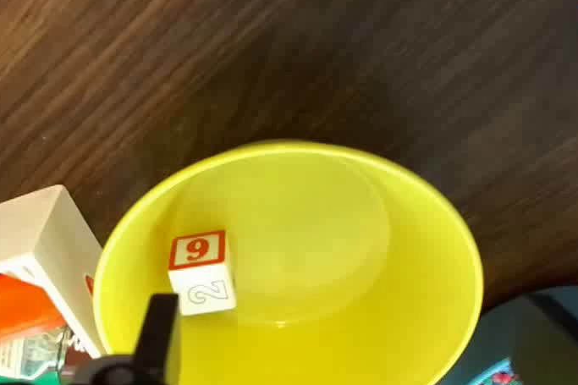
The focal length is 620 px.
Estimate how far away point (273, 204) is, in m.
0.322
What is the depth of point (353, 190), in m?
0.314
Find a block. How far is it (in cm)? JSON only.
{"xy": [200, 265], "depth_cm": 30.7}
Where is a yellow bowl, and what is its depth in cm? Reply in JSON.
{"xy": [343, 332], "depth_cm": 35.6}
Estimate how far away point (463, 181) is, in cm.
31.6
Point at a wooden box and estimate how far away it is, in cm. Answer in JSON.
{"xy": [26, 238], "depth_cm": 28.4}
